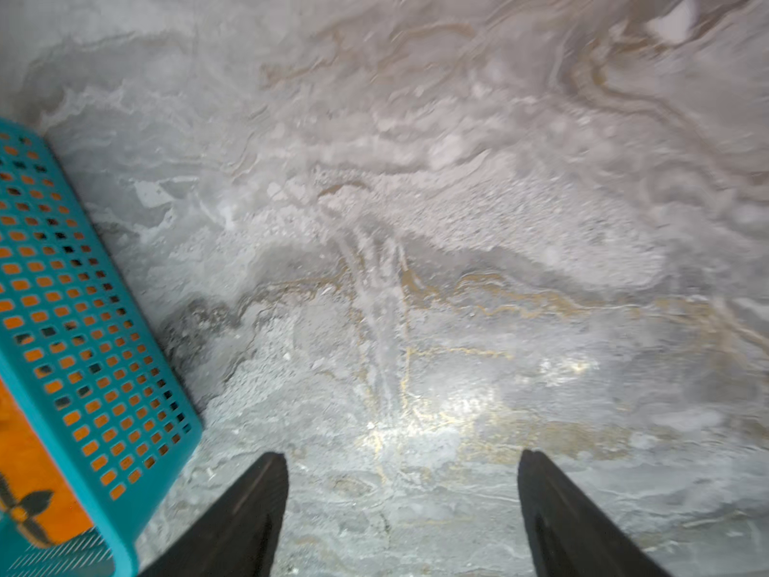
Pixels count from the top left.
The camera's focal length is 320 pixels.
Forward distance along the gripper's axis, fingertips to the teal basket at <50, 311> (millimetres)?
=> 122 millimetres
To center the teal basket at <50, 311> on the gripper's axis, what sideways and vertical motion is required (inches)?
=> 9.6 inches to the left, then 0.9 inches down
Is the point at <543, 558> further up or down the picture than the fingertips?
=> down
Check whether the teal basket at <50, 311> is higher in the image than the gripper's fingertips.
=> yes
